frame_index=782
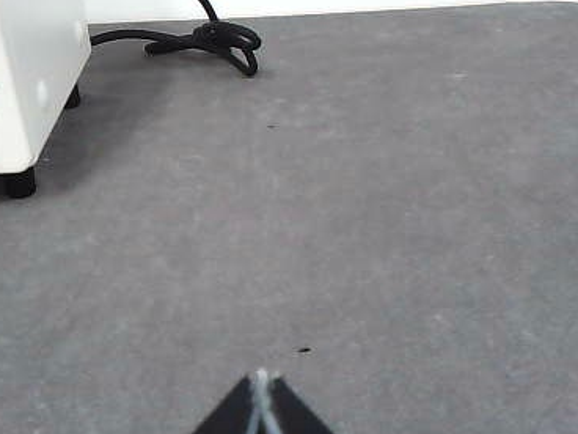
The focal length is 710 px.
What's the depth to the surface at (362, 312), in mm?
335
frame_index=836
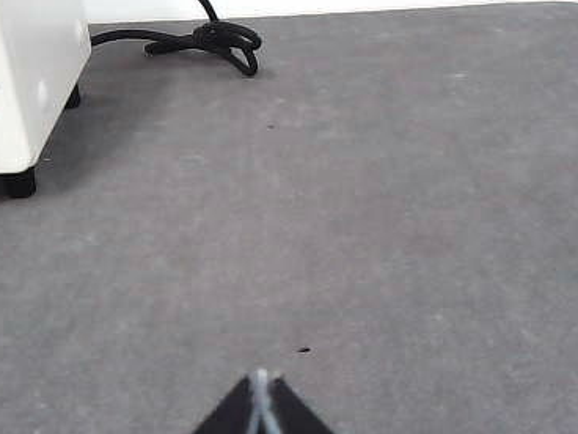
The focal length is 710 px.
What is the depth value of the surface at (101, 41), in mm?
690
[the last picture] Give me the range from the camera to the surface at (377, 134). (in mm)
507
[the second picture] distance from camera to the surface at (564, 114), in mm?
530
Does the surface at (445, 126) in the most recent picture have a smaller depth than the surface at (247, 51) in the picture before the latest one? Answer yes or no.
Yes
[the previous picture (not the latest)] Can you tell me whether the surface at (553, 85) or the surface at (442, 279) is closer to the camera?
surface at (442, 279)
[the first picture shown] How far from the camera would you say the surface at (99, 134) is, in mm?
510
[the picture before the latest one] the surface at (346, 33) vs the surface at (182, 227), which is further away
surface at (346, 33)
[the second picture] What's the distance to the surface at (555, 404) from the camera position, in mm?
284
